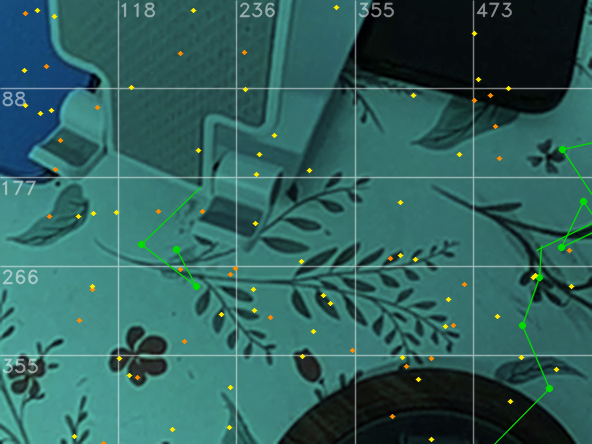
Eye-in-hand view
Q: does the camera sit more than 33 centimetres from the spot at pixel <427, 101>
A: no
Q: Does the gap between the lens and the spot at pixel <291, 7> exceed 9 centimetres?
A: yes
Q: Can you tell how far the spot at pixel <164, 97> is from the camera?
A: 18.4 centimetres
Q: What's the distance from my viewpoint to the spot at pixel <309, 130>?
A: 21.1 centimetres
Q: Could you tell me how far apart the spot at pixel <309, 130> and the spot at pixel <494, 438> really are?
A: 9.7 centimetres
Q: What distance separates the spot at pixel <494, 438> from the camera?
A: 18.4 centimetres
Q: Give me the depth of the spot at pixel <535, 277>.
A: 20.8 centimetres
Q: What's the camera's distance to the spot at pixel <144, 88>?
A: 18.5 centimetres
